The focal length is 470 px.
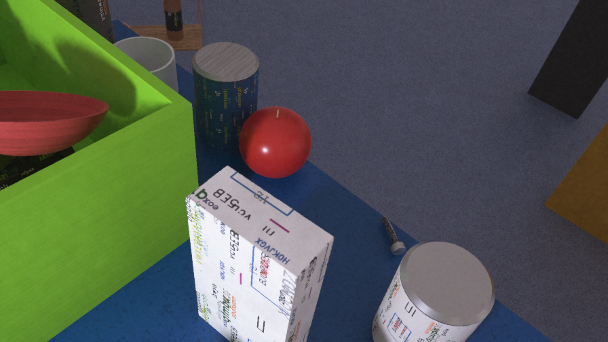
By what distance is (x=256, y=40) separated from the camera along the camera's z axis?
2.398 meters

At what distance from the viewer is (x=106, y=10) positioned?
1.818 ft

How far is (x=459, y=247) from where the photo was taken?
15.11 inches

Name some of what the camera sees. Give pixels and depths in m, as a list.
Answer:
- box (254,260): 0.300 m
- bolt (395,245): 0.496 m
- can (435,296): 0.351 m

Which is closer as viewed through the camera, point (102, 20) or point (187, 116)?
point (187, 116)

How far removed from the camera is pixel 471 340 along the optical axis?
448 mm

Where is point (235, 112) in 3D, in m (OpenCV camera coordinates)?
(-0.077, -0.066, 0.538)

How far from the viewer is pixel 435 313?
342mm

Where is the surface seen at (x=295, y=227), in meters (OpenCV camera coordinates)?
(-0.005, 0.036, 0.304)

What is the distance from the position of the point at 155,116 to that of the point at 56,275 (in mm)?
145

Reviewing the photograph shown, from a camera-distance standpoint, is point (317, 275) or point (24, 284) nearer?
point (317, 275)

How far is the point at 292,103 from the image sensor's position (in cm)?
208.8

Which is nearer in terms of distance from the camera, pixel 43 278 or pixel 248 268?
pixel 248 268

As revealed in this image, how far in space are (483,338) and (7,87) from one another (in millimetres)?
635

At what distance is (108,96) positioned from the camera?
458mm

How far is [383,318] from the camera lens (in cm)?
40.5

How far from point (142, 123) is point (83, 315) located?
194 millimetres

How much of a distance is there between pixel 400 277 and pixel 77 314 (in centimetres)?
28.2
